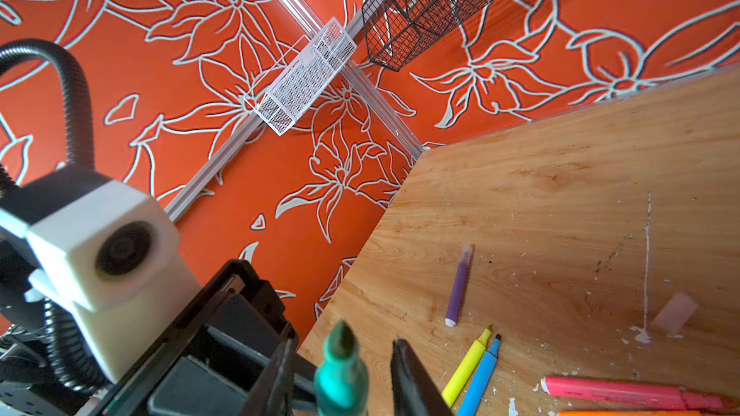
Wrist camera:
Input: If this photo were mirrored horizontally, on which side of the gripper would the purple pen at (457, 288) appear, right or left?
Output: left
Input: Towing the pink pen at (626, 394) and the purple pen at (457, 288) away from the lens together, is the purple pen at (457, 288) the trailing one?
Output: no
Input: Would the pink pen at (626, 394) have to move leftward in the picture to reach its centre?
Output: yes
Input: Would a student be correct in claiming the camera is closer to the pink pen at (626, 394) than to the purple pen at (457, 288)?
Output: yes
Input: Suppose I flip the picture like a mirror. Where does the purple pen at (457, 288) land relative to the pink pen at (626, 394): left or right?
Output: right
